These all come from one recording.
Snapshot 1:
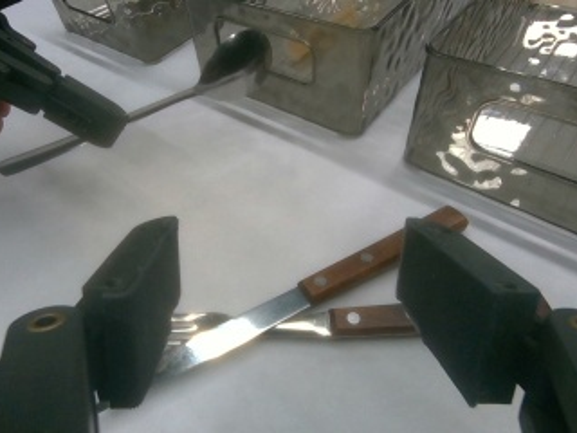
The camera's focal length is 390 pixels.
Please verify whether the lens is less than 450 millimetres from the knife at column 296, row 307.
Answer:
yes
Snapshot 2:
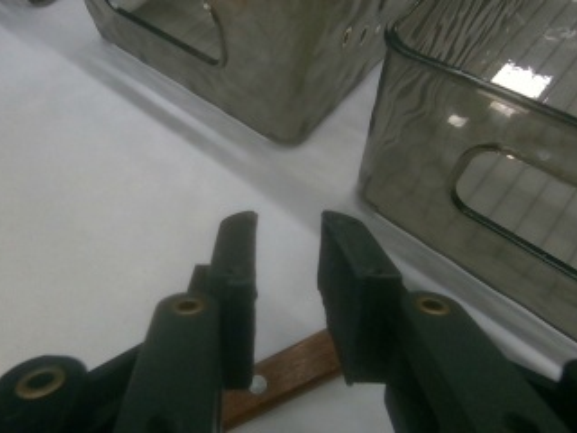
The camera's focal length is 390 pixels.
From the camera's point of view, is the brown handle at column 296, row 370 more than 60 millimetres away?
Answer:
yes
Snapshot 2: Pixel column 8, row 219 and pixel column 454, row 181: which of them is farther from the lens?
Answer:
pixel column 8, row 219
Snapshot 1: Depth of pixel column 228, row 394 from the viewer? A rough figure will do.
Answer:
172 millimetres
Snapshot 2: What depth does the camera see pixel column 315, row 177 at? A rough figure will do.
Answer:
176 millimetres
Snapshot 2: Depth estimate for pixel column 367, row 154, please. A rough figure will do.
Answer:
144 millimetres
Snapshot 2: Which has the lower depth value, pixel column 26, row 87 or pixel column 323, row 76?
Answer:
pixel column 323, row 76
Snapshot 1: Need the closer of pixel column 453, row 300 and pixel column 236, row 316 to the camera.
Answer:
pixel column 453, row 300
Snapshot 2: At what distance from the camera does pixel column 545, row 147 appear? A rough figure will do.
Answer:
96 millimetres
